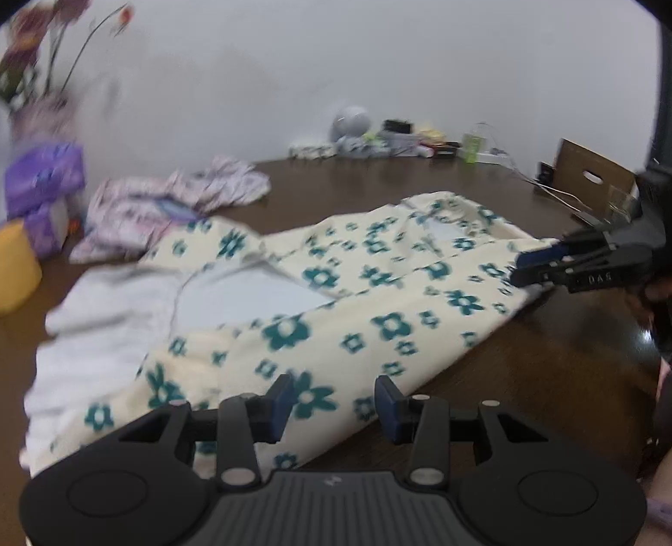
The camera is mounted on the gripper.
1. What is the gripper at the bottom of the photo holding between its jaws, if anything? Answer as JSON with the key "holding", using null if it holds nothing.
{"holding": null}
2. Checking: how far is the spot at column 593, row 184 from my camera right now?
About 0.972 m.
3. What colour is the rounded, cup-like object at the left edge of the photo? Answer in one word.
Yellow
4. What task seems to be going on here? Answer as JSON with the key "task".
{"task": "handling a piece of patterned fabric, perhaps to fold or spread it"}
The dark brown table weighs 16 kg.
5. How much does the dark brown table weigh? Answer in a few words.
16 kg
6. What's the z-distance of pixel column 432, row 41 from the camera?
About 0.760 m.
